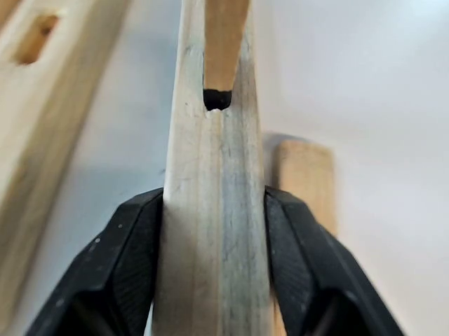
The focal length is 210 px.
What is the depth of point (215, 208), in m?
0.083
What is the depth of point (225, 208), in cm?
8.3
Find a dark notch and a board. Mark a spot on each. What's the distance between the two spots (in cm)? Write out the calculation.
Dark notch: at (215, 99), depth ≈ 9.3 cm
Board: at (212, 283), depth ≈ 7.4 cm
Offset across the image ≈ 7.1 cm
Depth offset = 9.3 - 7.4 = 1.9 cm
Straight-line distance = √(offset across the image² + depth offset²) = √(7.1² + 1.9²) = 7.3 cm
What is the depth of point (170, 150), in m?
0.089
